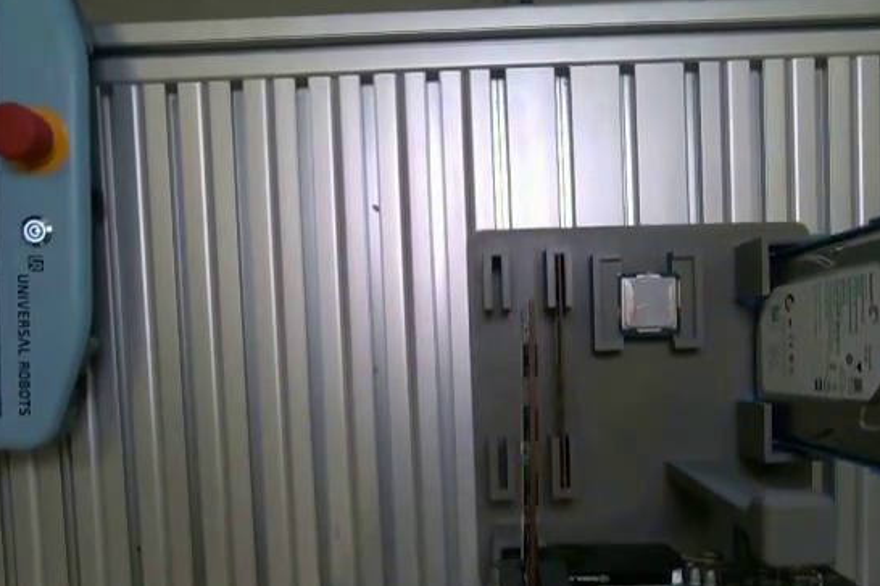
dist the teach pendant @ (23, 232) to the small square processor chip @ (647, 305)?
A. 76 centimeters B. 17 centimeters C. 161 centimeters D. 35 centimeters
D. 35 centimeters
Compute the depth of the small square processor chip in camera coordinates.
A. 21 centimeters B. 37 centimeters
B. 37 centimeters
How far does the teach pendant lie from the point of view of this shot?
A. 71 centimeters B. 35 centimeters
B. 35 centimeters
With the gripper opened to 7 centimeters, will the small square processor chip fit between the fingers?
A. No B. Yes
B. Yes
